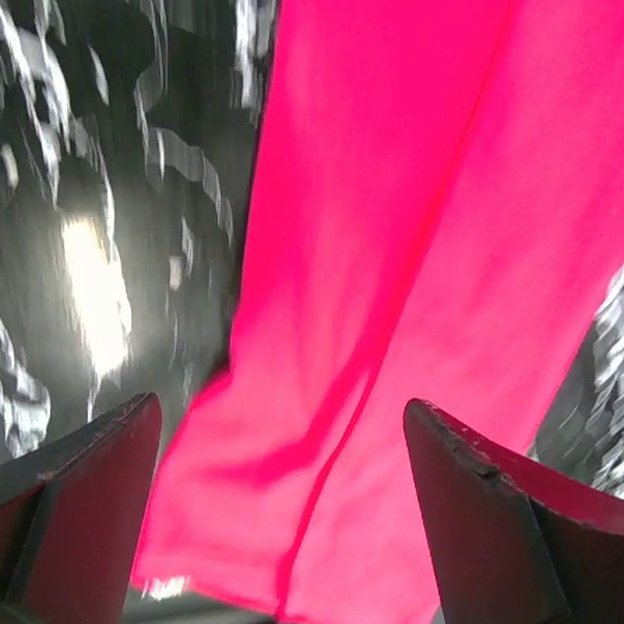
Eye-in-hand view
### Given the gripper's current pointing direction, how far ahead of the fingertips is the red cloth at (427, 279) (millimetres)?
about 131 mm

### Identify whether the red cloth at (427, 279) is left or right of the gripper in the image.
right

